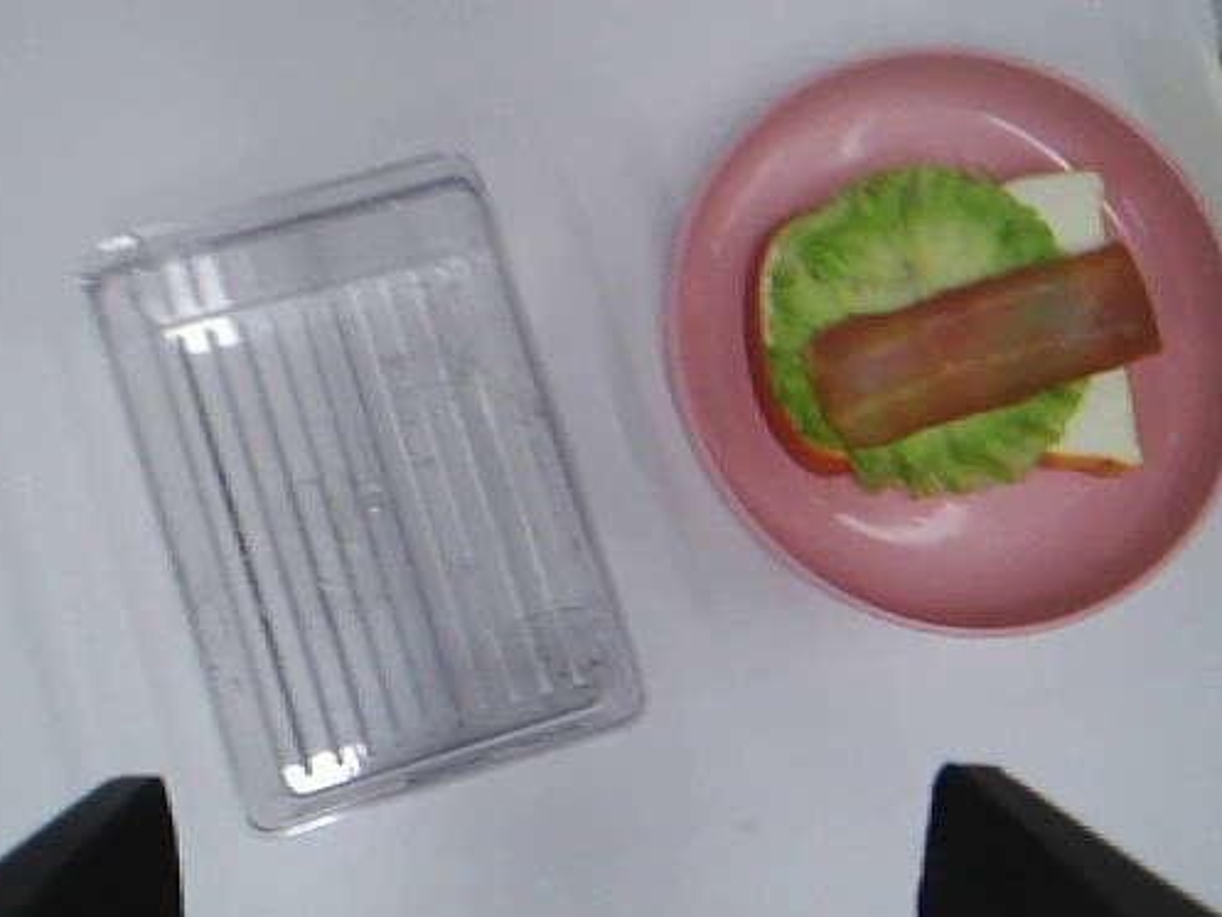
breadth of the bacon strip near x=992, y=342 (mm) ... 43
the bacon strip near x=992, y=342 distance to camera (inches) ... 16.8
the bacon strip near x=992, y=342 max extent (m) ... 0.122
